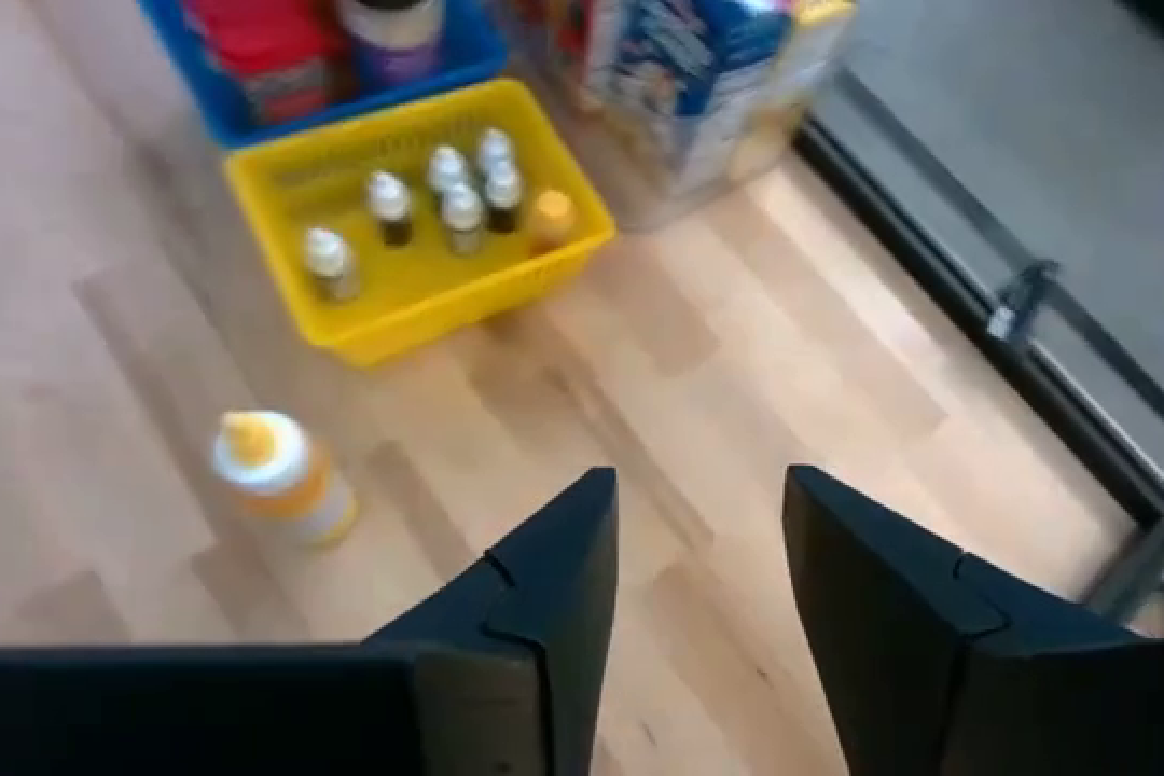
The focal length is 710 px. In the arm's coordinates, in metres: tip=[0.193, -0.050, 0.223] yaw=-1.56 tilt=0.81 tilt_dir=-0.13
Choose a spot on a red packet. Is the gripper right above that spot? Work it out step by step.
Red packet: pixel (266, 50)
Spot straight below the gripper: (593, 642)
Gap right in the image ~ -0.166 m
Gap up in the image ~ 0.241 m
Image right, in the arm's axes = (cos(yaw), sin(yaw)) = (cos(-1.56), sin(-1.56)) = (0.011, -1.000)
Image up, in the arm's axes = (-sin(yaw), cos(yaw)) = (1.000, 0.011)
Move = gap right * image right + gap up * image up = -0.166 * (0.011, -1.000) + 0.241 * (1.000, 0.011) = (0.239, 0.169) m
Goal = tip + move = (0.193, -0.050) + (0.239, 0.169) = (0.432, 0.119) m
Length of the move = sqrt(0.239**2 + 0.169**2) = 0.293 m
Lined up (within 0.02 m)? 0.293 >= 0.02, so no
